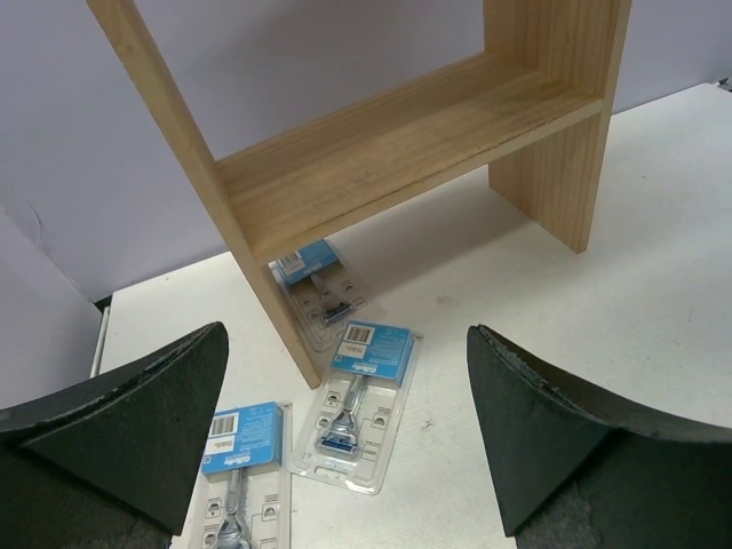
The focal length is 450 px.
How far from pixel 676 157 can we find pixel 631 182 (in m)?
0.092

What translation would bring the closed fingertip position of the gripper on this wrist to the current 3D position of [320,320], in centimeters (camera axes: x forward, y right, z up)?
(45.2, -5.2, -3.8)

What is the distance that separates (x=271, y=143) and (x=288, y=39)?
5.89 inches

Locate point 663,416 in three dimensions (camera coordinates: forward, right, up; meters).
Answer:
(0.076, 0.052, -0.024)

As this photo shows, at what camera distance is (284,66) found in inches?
22.84

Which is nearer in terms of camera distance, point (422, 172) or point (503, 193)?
point (422, 172)

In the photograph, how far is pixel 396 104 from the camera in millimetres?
520

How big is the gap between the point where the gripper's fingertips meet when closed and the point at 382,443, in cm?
35.6

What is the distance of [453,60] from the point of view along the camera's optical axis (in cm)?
63.7

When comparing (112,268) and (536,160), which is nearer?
(536,160)

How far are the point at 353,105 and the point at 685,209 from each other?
1.523 ft

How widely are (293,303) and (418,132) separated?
0.968 ft

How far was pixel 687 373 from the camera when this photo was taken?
0.449 metres

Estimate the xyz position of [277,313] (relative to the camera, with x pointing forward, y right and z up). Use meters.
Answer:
(0.436, -0.083, -0.033)

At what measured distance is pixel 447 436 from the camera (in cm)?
46.2

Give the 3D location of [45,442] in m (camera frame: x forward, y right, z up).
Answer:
(0.064, -0.046, -0.023)

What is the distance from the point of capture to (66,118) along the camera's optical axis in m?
0.559

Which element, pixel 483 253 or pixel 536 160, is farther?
pixel 483 253

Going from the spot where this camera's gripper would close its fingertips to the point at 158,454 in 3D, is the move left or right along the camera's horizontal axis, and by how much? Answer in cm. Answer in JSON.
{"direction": "left", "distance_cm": 4.1}

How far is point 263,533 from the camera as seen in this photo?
0.431 metres

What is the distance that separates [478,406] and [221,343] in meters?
0.082

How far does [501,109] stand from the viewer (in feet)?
1.513

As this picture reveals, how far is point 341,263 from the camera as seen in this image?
2.215 feet

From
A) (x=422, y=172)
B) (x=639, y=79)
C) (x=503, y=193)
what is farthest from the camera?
(x=639, y=79)

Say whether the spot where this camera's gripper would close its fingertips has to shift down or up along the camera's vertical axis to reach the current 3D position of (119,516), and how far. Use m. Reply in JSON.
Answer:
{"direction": "down", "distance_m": 0.027}

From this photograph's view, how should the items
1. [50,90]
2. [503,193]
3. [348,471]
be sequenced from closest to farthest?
[348,471], [50,90], [503,193]

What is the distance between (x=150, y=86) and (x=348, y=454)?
0.374 metres
